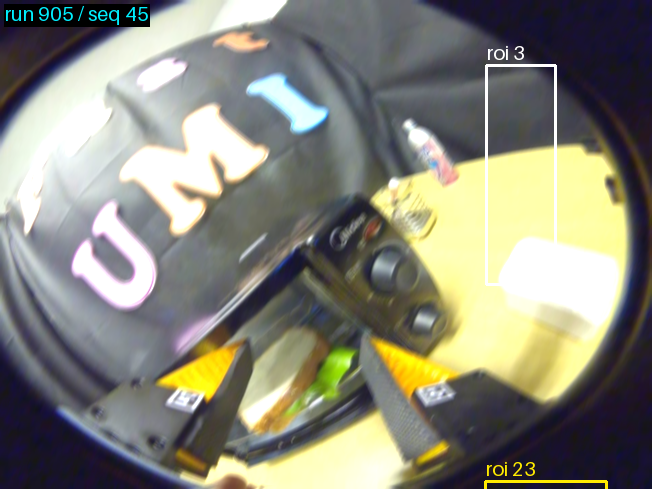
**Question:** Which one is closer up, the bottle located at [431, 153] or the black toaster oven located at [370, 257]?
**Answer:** black toaster oven

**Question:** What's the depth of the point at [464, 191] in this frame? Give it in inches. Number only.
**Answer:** 15.9

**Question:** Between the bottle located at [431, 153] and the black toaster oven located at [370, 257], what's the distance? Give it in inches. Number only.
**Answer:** 16.9

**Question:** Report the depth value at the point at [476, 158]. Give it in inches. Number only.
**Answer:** 27.7

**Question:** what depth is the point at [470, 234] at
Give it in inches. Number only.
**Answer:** 11.8

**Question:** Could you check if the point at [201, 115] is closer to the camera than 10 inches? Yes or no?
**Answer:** no

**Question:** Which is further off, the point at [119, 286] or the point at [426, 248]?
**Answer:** point at [119, 286]

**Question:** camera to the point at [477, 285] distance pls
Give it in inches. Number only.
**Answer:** 8.7

